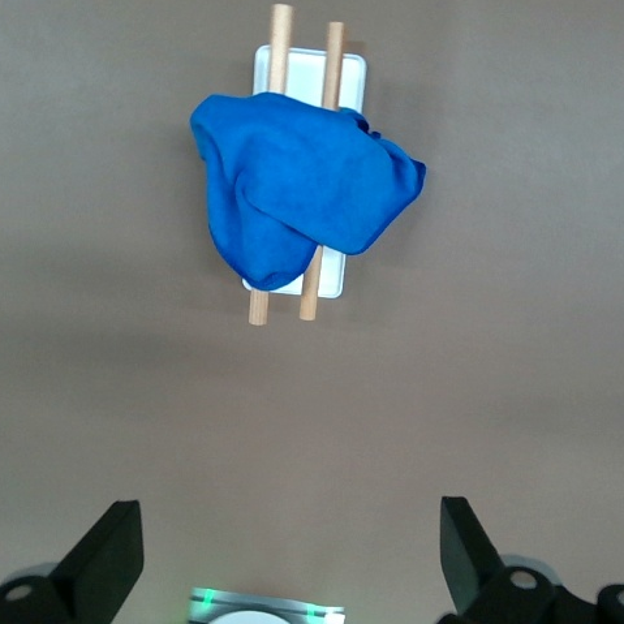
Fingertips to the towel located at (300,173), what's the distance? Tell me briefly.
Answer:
The fingertips are 27.5 centimetres from the towel.
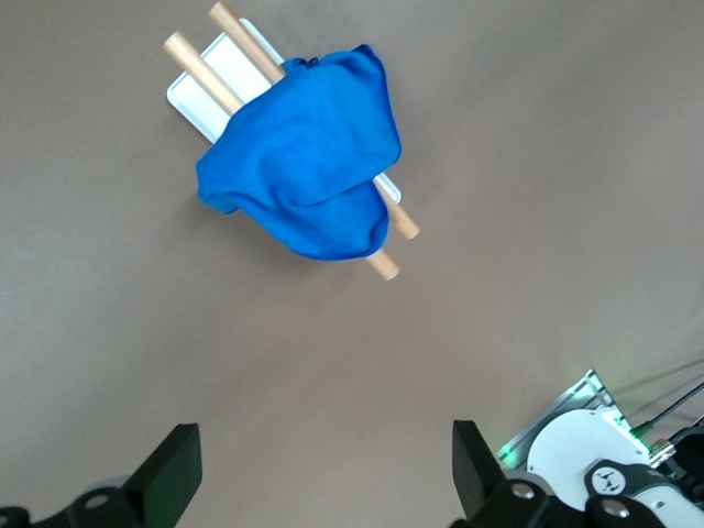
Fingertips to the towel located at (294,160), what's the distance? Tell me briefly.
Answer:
The fingertips are 20.2 centimetres from the towel.
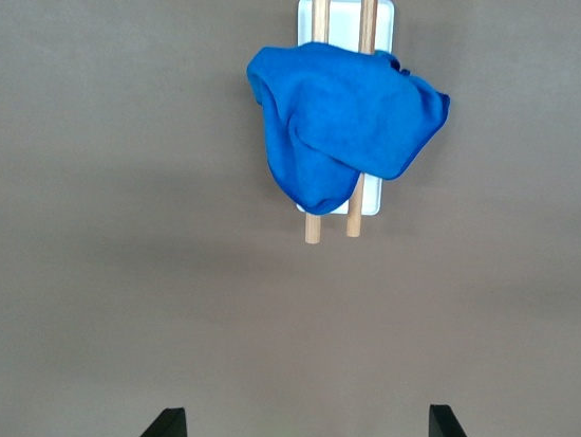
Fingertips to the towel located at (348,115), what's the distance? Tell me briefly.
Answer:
The fingertips are 27.1 centimetres from the towel.
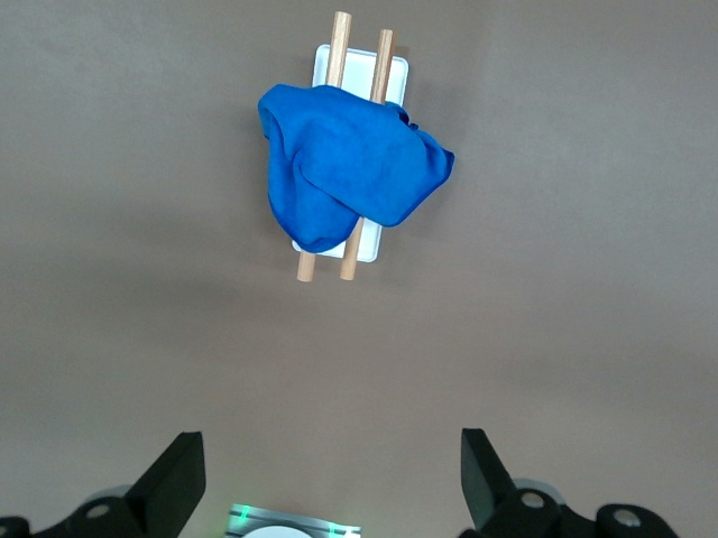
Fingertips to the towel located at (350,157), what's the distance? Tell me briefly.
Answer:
The fingertips are 27.7 centimetres from the towel.
